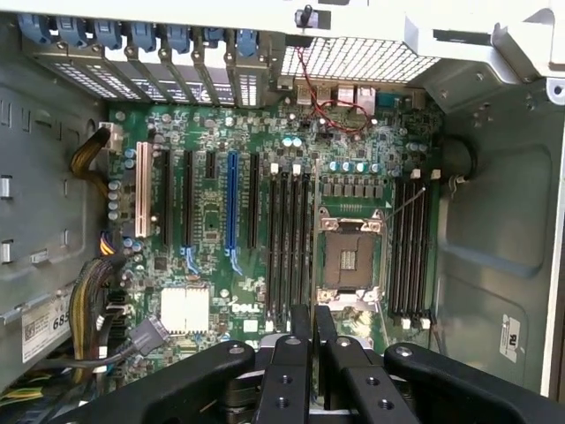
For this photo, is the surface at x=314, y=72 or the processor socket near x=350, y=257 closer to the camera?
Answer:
the surface at x=314, y=72
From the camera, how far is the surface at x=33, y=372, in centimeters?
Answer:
27.2 cm
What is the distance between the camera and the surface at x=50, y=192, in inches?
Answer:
9.8 in
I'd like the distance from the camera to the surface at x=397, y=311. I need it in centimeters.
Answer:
36.1 cm
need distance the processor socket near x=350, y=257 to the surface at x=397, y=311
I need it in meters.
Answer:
0.077 m
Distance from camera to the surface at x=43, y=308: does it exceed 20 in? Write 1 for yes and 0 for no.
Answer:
0
